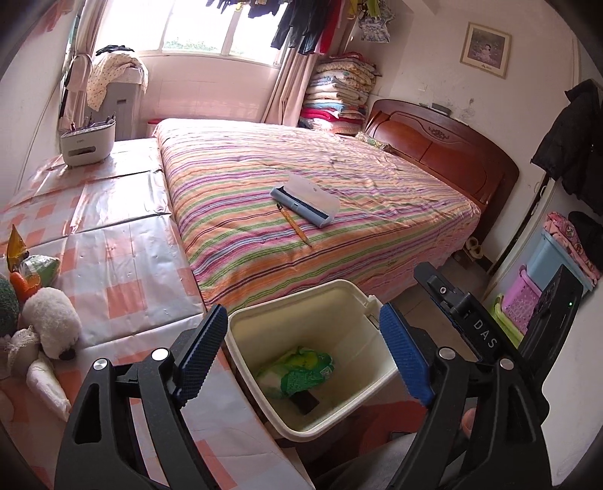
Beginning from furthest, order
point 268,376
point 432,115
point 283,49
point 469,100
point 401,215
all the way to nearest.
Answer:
point 283,49 → point 432,115 → point 469,100 → point 401,215 → point 268,376

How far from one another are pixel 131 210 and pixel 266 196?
307mm

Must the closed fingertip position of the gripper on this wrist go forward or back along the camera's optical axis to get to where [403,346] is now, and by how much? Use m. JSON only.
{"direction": "back", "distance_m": 0.040}

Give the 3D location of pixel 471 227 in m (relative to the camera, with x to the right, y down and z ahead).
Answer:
(1.221, -0.149, 1.348)

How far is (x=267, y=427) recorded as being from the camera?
18.5 cm

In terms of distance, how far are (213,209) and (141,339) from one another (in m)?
0.301

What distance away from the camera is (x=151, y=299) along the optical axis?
0.247 metres

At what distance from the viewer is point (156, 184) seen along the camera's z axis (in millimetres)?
470

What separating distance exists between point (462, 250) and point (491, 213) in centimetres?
43.3

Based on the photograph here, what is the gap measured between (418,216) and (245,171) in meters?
0.612

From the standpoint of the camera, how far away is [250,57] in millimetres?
2021

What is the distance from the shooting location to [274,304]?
0.964ft

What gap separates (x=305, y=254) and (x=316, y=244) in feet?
0.126

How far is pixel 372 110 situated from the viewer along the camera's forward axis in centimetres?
224.1

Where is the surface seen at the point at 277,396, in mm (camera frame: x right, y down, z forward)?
(-40, 238, 316)

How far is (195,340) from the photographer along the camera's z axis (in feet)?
0.290

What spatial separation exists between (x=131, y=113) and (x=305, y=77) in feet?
6.480

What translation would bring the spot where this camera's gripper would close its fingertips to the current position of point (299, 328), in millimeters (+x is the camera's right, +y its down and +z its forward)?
(-4, 92, 219)

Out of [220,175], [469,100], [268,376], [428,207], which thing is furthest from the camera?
[469,100]

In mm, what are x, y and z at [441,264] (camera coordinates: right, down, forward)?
(809, 93, 1181)

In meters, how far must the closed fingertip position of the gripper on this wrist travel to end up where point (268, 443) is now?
0.155

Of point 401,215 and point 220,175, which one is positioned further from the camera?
point 401,215

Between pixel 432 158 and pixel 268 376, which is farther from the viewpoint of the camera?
pixel 432 158

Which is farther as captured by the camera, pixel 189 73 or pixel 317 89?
pixel 317 89

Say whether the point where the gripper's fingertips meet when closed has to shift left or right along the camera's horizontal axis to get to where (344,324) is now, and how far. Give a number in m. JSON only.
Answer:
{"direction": "right", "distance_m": 0.071}

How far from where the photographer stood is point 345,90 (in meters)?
2.135

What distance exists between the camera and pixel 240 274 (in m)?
0.340
